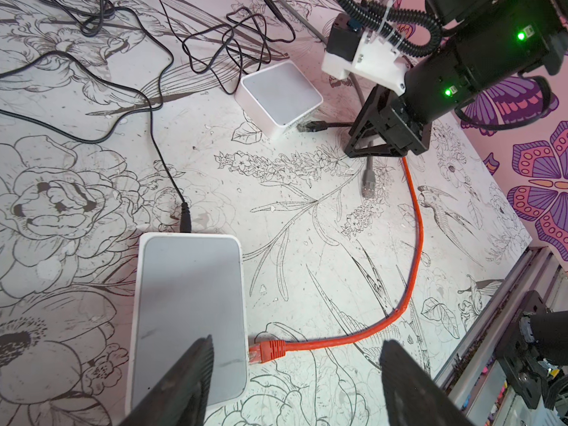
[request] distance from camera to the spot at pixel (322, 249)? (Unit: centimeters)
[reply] Looks like 26.7 centimeters.
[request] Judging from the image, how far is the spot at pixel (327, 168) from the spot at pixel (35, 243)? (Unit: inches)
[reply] 10.5 inches or so.
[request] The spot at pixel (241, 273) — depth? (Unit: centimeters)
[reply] About 19.7 centimeters.
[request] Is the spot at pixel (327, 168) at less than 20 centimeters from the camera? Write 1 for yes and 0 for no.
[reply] 0
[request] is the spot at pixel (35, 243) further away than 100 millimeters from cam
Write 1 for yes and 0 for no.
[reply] 1
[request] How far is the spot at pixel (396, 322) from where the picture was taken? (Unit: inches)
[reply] I'd estimate 10.8 inches.
